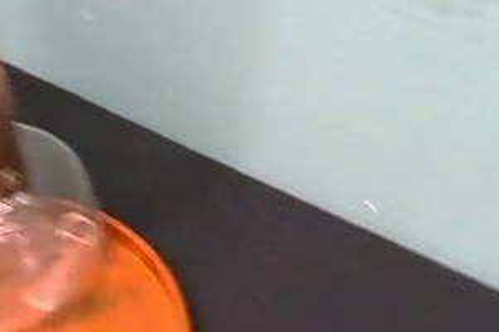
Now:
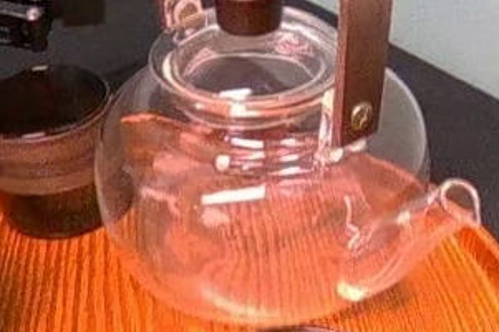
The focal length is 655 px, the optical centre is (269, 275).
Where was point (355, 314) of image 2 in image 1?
[58, 322]
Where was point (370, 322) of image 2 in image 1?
[69, 326]
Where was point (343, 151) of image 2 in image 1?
[9, 205]
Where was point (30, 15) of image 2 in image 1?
out of view
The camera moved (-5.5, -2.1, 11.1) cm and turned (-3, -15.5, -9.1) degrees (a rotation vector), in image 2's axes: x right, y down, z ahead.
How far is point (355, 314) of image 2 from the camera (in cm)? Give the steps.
Match in image 1: (58, 322)
Lens distortion: small
With the camera's turn undone = (58, 322) rotated by (3, 15.5, 9.1) degrees = (240, 268)
Parallax in x = 240 − 355 = -115 px
Pixels from centre = 240 − 269 = -29 px
Depth = (focal length × move right − pixels from centre × move ahead) / parallax = (655 × (-5.5) − (-29) × 11.1) / (-115) = (-3602.5 − (-321.9)) / (-115) = -3280.6 / (-115) = 28.5 cm
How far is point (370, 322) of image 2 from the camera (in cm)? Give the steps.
Match in image 1: (69, 326)
Lens distortion: small
With the camera's turn undone = (69, 326) rotated by (3, 15.5, 9.1) degrees = (249, 273)
Parallax in x = 249 − 370 = -121 px
Pixels from centre = 249 − 269 = -20 px
Depth = (focal length × move right − pixels from centre × move ahead) / parallax = (655 × (-5.5) − (-20) × 11.1) / (-121) = (-3602.5 − (-222)) / (-121) = -3380.5 / (-121) = 27.9 cm
